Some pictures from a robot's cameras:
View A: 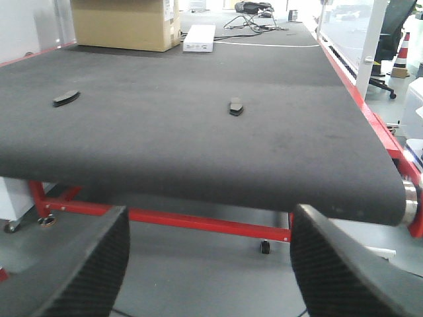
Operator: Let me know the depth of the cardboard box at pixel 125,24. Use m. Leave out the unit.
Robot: 1.54
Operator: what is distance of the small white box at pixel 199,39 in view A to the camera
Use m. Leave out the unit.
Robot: 1.64
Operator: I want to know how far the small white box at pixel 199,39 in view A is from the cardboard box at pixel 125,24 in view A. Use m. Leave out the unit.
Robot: 0.36
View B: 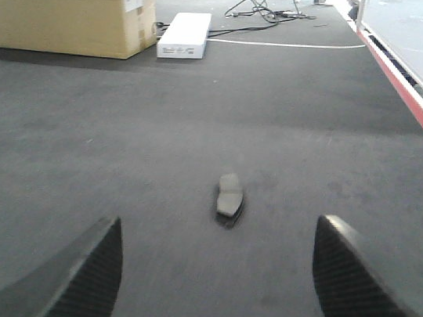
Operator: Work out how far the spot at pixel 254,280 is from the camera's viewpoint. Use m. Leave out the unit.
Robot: 0.41
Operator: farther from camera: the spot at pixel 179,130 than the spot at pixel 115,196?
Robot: yes
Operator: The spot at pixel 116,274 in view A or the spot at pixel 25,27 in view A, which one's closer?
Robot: spot at pixel 116,274 in view A
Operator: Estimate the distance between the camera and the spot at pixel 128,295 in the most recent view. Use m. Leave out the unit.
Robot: 0.40
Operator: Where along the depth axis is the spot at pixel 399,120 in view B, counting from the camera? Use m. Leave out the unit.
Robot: 0.80
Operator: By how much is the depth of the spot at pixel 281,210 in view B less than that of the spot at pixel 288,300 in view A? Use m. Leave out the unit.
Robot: 0.81
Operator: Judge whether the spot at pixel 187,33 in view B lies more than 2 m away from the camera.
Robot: no
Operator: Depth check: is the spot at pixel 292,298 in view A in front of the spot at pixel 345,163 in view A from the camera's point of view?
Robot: no
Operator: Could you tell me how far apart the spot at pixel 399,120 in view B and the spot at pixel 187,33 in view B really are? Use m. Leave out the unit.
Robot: 0.78
